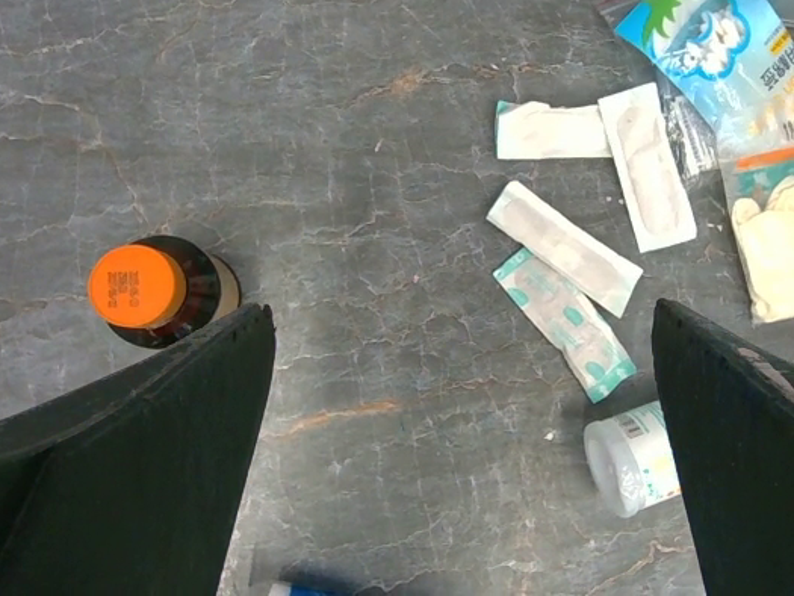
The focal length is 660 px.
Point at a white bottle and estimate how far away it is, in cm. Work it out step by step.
Location: (625, 440)
Opposite edges: (618, 417), (648, 506)
Apparent size = √((648 - 618)² + (506 - 417)²) = 94 px
Physical size ≈ 4.1 cm
Distance = focal length × physical size / apparent size = 660 × 4.1 / 94 = 28.8 cm
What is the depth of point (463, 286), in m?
0.341
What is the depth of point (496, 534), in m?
0.326
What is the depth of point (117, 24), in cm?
32.8
